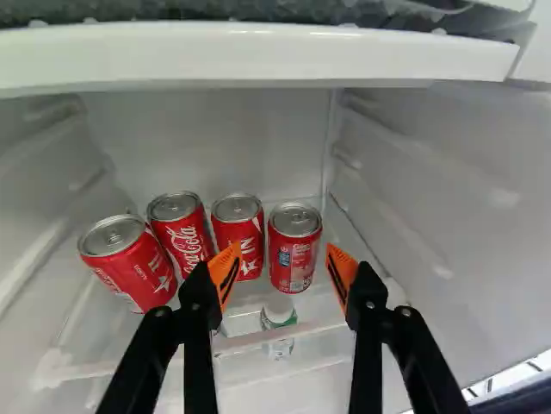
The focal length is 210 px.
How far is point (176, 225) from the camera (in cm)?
21.1
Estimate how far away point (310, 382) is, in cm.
35.4
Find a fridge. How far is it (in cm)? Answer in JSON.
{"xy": [207, 139], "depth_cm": 34.1}
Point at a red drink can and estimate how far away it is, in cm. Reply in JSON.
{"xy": [295, 251], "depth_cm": 20.2}
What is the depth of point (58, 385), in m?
0.184
